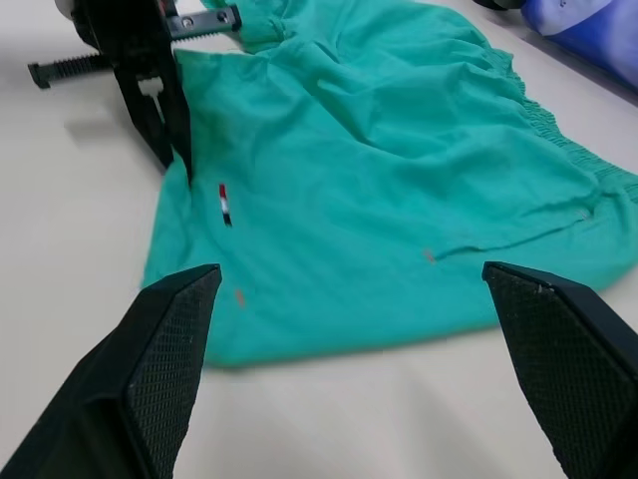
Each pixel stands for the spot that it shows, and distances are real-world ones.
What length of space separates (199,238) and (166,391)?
152mm

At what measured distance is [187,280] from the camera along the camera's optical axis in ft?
0.282

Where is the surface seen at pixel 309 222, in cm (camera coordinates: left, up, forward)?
(0.3, 1.0, 22.9)

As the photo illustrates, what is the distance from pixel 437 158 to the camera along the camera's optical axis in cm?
27.4

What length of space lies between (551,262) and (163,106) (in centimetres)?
25.6

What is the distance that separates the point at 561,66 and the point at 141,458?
1.909 ft

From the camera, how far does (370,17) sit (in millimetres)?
411

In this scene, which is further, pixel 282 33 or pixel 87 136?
pixel 282 33

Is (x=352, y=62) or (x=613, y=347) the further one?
(x=352, y=62)

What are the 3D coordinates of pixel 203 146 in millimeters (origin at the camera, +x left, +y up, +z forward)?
(74, 62, 260)

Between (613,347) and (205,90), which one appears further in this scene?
(205,90)

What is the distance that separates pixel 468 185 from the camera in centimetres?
27.1

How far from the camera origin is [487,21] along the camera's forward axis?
541 mm

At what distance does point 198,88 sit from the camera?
0.287 metres

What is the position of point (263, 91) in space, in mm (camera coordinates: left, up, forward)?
(40, 114, 302)

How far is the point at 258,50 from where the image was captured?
1.209 feet

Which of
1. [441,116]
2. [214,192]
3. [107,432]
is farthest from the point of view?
[441,116]

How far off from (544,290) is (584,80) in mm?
505

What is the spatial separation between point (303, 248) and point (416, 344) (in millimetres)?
76

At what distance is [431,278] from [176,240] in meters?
0.137

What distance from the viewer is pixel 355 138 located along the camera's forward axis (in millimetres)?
291

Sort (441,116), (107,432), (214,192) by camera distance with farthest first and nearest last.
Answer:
(441,116)
(214,192)
(107,432)

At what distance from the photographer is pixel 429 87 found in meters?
0.326
